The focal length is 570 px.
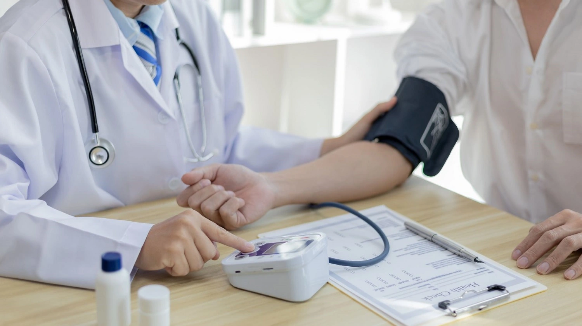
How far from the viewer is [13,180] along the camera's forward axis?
0.95 metres

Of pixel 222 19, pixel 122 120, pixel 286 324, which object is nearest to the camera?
pixel 286 324

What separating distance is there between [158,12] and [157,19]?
19 millimetres

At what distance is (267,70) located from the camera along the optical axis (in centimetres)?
230

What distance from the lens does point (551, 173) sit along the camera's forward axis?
1353 millimetres

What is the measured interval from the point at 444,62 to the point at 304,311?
2.76ft

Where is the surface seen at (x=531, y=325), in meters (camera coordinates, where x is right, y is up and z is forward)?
(0.34, -0.23, 0.81)

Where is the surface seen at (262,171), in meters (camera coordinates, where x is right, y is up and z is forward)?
(-0.07, -0.02, 1.46)

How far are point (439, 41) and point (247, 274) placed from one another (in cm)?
88

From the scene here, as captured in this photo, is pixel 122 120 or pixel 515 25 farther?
pixel 515 25

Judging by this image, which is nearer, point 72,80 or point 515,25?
point 72,80

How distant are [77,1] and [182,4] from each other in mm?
290

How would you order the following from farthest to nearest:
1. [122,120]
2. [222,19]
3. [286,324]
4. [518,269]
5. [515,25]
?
[222,19] → [515,25] → [122,120] → [518,269] → [286,324]

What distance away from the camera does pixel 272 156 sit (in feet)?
4.73

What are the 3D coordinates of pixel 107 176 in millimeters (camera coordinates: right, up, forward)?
(-377, -28, 1169)

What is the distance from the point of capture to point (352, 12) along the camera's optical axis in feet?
8.75

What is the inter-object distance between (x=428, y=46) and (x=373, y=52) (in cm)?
113

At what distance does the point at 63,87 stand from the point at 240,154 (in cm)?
51

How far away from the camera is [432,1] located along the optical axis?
2.84 meters

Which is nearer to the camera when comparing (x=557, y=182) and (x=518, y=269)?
(x=518, y=269)

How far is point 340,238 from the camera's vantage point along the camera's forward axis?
41.6 inches

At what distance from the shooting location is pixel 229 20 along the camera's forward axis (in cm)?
217

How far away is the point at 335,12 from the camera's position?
2838 millimetres
